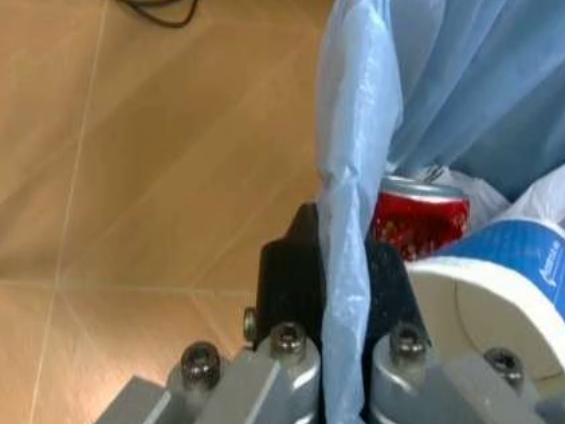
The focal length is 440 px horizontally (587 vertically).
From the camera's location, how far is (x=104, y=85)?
75.7 cm

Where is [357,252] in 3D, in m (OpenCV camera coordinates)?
(0.016, 0.007, 0.093)

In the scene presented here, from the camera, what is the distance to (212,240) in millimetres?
682

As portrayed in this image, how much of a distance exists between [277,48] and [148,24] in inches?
9.34

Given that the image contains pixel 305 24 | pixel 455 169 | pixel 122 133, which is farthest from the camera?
pixel 305 24

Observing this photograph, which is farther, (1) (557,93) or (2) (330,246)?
(1) (557,93)

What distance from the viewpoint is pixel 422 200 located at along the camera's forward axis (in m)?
0.198

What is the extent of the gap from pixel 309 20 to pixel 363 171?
77.8 cm

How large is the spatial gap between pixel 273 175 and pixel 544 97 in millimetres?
559

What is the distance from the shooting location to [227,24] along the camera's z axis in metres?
0.815

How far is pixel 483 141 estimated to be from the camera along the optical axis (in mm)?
196

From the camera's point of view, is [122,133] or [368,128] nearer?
[368,128]

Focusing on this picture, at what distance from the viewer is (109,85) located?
0.758 m

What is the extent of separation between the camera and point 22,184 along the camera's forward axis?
0.690 m

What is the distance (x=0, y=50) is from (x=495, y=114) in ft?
2.755

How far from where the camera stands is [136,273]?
2.160 feet

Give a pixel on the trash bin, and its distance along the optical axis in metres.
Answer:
[505, 55], 0.171 metres

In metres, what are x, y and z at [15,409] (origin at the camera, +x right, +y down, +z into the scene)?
(-0.360, 0.201, 0.586)
